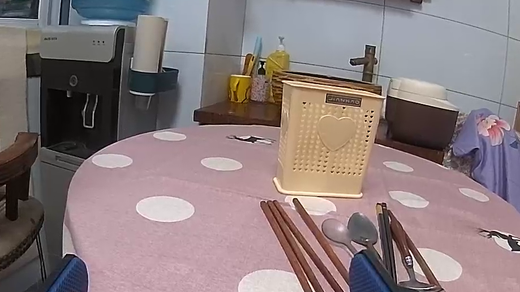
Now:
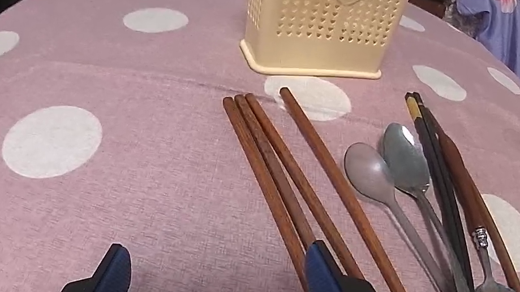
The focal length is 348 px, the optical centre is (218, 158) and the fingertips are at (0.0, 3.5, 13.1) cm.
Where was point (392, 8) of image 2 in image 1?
[363, 151]
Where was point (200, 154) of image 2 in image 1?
[246, 222]
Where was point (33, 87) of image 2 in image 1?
[149, 186]
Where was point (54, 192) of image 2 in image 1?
[170, 227]
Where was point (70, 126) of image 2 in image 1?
[176, 205]
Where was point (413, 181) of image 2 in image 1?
[365, 238]
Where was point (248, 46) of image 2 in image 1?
[278, 180]
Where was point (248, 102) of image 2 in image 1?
[274, 204]
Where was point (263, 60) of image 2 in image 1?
[285, 186]
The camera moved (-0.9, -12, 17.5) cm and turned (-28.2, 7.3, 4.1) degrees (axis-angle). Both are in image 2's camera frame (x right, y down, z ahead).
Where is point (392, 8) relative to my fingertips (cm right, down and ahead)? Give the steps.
In image 1: (363, 151)
Lens distortion: too large to triangulate
Depth ~ 25.0 cm
Right of the camera ~ 14.9 cm
Down from the camera ~ -12.9 cm
Offset = (right, down, depth) - fingertips = (14.9, -12.9, 25.0) - (0.0, 3.5, 13.1) = (14.9, -16.4, 11.9) cm
Between the fingers? no
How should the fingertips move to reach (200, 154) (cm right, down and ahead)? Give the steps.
In image 1: (246, 222)
Lens distortion: small
Without the rotation = (246, 222) rotated by (28.2, -7.3, -4.1) degrees = (199, 46)
Shift in y = 46 - 154 = -108 px
Pixels from centre = 46 - 158 = -112 px
Depth = (focal length * move down - pixels from centre * move ahead) / shift = (348 * (-12) - (-112) * 17.5) / (-108) = (-4176 - (-1960)) / (-108) = -2216 / (-108) = 20.5 cm
Right of the camera = (x - centre x) * depth / focal length = (200 - 218) * 20.5 / 348 = -1.1 cm
Down from the camera = (y - centre y) * depth / focal length = (154 - 158) * 20.5 / 348 = -0.2 cm
Offset = (right, down, depth) - fingertips = (-1.1, -0.2, 20.5) - (0.0, 3.5, 13.1) = (-1.1, -3.7, 7.4) cm
Between the fingers? no
